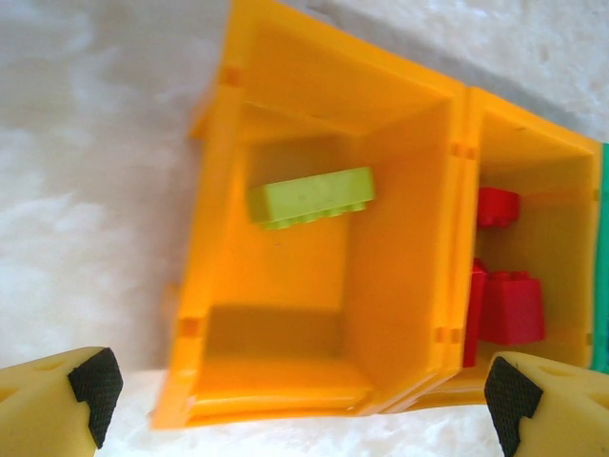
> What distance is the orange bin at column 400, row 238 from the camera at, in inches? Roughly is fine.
~8 inches.
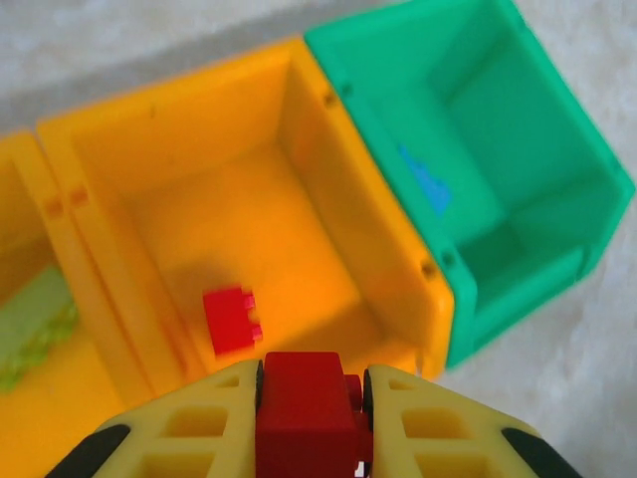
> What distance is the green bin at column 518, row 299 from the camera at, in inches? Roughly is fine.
~8 inches.
